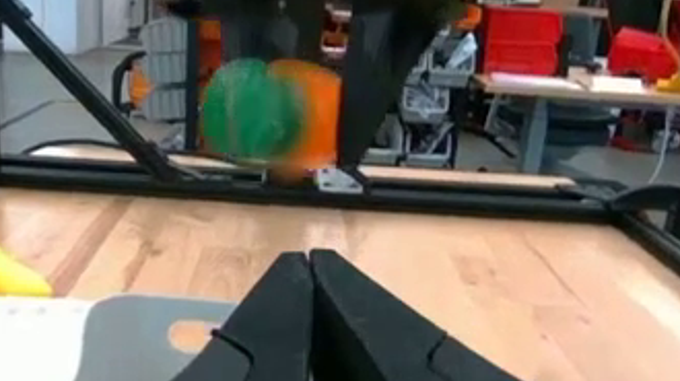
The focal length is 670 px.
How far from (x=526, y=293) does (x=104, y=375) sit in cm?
35.9

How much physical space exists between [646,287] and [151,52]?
2.460 meters

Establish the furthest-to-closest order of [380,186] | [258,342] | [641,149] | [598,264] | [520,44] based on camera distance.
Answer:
[641,149] > [520,44] > [380,186] > [598,264] > [258,342]

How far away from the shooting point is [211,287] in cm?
53.0

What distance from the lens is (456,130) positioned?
227.6 centimetres

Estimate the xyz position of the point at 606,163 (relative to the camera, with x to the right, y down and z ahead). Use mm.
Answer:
(1284, -137, 3482)

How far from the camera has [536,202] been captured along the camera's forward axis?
749mm

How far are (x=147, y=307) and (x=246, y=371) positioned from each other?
0.308 meters

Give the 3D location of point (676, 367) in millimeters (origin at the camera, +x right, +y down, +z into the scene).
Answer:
(222, 118, 489)

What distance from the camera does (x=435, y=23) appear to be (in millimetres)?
265

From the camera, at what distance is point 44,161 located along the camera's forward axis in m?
0.724

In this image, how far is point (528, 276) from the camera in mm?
607

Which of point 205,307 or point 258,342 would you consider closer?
point 258,342

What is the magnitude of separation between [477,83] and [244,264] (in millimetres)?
1754

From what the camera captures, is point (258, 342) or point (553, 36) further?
point (553, 36)

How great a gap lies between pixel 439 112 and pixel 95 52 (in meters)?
3.032

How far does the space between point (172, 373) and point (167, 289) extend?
0.161 meters

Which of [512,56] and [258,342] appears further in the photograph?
[512,56]

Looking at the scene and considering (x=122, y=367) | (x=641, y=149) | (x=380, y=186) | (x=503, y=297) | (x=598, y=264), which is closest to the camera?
(x=122, y=367)

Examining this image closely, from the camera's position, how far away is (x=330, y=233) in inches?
25.78

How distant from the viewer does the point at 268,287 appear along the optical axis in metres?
0.089

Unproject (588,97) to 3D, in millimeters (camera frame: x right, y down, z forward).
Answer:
(756, -290, 2185)

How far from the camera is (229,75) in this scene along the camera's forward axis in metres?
0.216
